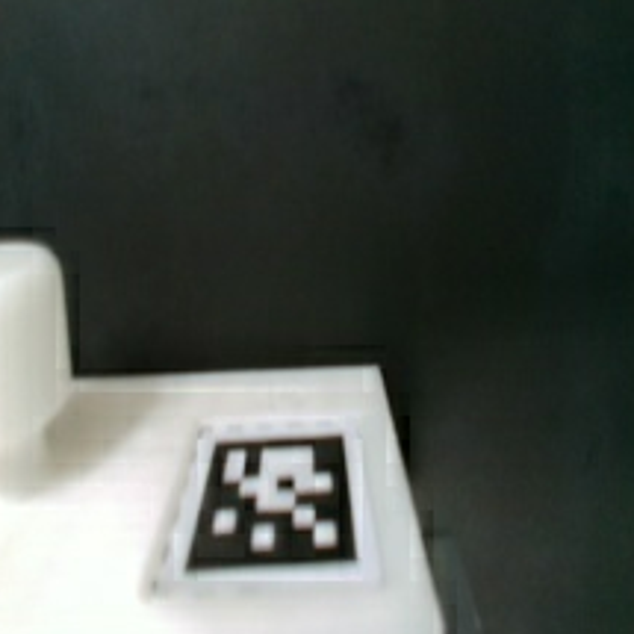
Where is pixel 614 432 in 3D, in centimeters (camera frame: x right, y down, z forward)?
(5.9, 1.3, 9.0)

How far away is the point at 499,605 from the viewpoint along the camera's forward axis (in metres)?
0.096

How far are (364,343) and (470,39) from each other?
1.41 inches

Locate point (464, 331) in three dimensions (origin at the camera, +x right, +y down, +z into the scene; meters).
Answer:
(0.028, 0.002, 0.088)

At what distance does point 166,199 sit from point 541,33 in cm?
6.8

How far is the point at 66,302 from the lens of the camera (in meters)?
0.087

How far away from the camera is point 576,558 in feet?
0.309

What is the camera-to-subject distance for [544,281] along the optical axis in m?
0.086

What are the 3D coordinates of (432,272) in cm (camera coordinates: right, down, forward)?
(2.1, -0.5, 8.6)

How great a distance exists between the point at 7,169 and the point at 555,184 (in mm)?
100

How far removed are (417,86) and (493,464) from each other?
4.4cm

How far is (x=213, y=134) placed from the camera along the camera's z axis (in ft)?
0.271

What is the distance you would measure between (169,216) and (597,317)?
8.1 cm

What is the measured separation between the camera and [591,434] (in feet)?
0.297

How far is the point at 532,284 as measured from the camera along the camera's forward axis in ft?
0.284

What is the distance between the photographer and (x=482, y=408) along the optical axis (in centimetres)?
9.0

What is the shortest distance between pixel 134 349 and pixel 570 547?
90 mm

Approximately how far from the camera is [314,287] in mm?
86
